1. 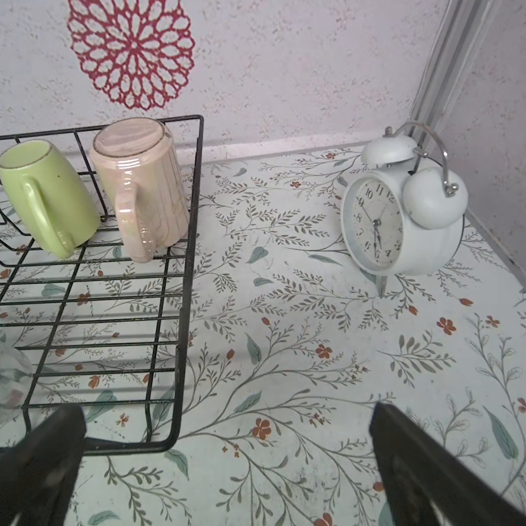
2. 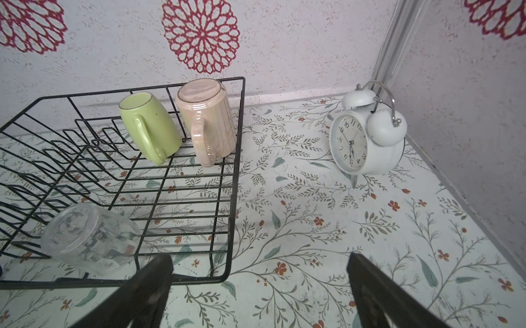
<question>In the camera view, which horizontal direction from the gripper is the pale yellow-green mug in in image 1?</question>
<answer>left</answer>
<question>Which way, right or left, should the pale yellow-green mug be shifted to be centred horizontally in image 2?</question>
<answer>right</answer>
